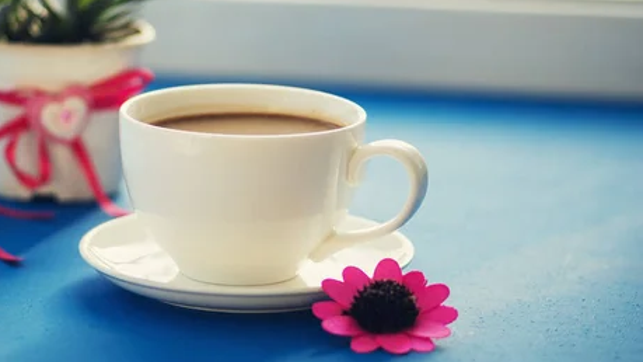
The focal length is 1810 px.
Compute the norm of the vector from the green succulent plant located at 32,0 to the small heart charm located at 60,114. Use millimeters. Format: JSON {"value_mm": 93}
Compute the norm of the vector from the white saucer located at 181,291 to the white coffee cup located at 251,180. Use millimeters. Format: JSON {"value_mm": 56}
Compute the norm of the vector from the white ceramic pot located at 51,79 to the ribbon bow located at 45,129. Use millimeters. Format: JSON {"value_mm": 26}
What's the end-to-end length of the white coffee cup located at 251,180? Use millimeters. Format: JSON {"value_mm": 128}
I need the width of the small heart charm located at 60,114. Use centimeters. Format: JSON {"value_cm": 2.5}
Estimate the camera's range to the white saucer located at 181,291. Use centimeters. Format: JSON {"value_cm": 76.8}
